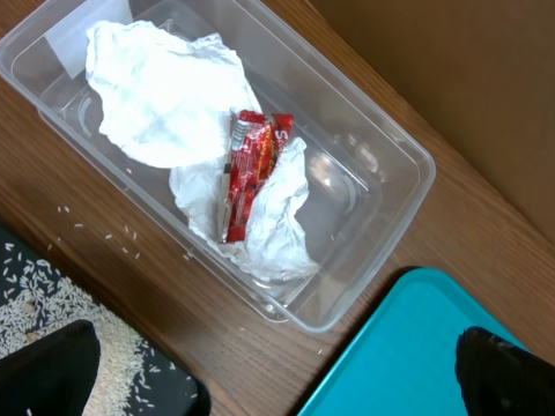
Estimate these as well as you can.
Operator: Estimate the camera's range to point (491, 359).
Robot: About 8.1 centimetres.
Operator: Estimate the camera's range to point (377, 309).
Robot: About 38.4 centimetres.
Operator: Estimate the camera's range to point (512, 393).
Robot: About 7.4 centimetres.
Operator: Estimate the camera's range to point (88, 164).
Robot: About 35.9 centimetres.
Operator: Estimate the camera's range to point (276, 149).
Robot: About 36.0 centimetres.
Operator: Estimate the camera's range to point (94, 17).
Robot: About 31.2 centimetres.
